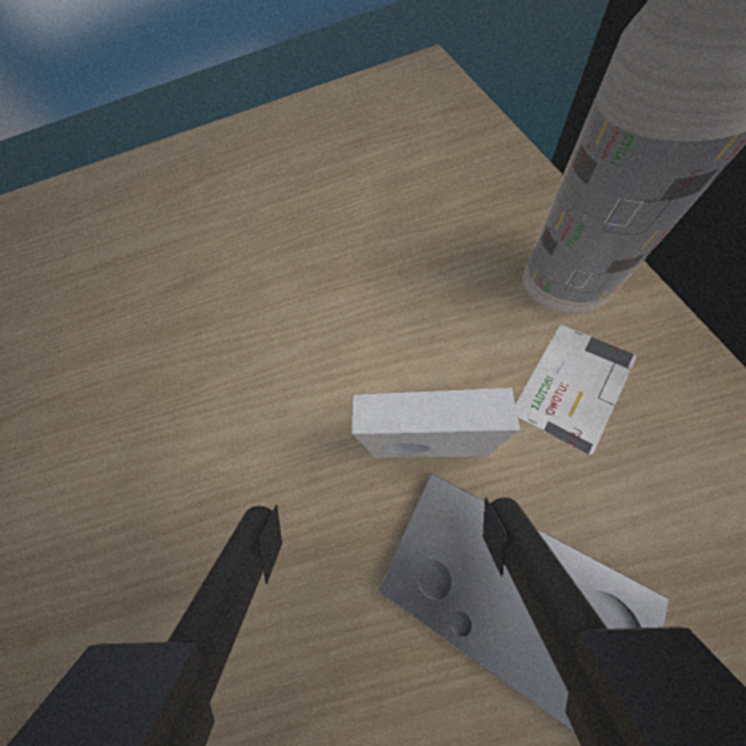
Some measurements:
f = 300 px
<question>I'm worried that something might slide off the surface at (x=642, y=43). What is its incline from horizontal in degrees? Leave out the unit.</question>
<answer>62</answer>
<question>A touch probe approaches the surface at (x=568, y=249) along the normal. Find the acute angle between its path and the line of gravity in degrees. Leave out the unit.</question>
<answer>90</answer>
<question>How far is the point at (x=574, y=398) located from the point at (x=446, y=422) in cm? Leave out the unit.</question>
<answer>13</answer>
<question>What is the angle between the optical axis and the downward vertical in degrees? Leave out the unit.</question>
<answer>26</answer>
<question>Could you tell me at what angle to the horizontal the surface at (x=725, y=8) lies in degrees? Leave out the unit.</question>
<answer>62</answer>
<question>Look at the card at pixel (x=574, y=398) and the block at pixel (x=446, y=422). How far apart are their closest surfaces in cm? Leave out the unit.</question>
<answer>2</answer>
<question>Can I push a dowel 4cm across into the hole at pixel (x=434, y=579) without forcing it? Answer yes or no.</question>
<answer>No</answer>
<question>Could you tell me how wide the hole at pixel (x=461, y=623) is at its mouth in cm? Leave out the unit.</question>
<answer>1</answer>
